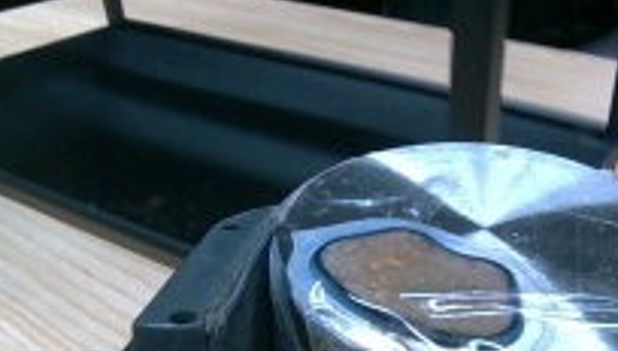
Where along the depth axis is the silver lid near [492, 243], counting from the camera?
=> 0.085 m, roughly.
Which one's nearer, the spot at pixel [604, 334] or the spot at pixel [558, 122]?
=> The spot at pixel [604, 334] is closer.
Tell me which of the spot at pixel [440, 46] and the spot at pixel [210, 1] sits nearer to the lens.
=> The nearer one is the spot at pixel [440, 46].
Tell me the depth offset from the spot at pixel [558, 285] to the spot at pixel [104, 255].
=> 0.208 m farther.
Give the depth of the spot at pixel [301, 68] relative to the camera.
=> That's 0.437 m.
